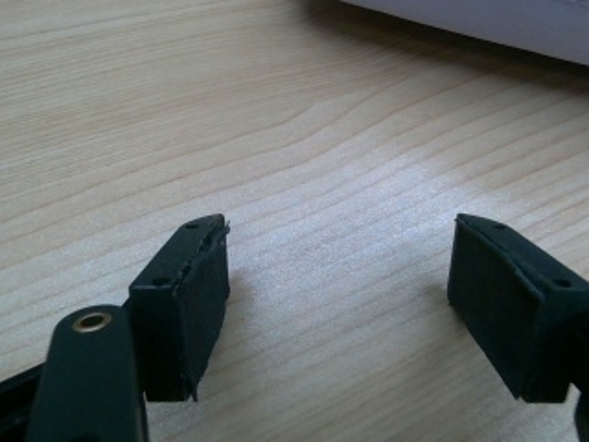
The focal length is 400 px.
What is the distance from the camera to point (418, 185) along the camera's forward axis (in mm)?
123

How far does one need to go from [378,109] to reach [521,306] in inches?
3.59

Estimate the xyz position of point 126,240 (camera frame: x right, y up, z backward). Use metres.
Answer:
(-0.049, -0.006, -0.116)

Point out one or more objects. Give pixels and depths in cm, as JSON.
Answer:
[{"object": "case", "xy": [554, 28], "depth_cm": 13.0}]

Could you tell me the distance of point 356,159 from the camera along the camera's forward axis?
0.13 m

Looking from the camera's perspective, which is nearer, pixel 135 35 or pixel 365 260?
pixel 365 260

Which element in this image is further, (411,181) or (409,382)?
(411,181)

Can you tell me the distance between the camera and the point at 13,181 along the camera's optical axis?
0.418 feet

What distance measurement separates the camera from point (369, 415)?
0.09m

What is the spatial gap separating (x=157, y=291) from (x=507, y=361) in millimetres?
62

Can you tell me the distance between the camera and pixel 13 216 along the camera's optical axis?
0.396 feet

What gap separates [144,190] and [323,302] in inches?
2.57

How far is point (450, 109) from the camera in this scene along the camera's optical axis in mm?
139

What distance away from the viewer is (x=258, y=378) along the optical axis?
96 mm

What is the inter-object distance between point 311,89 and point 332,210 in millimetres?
52

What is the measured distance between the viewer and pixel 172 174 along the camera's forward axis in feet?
0.42

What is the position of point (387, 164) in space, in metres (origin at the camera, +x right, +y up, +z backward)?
(0.030, 0.018, -0.127)

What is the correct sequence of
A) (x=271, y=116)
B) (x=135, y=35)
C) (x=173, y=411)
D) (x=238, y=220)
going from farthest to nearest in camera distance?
(x=135, y=35) → (x=271, y=116) → (x=238, y=220) → (x=173, y=411)
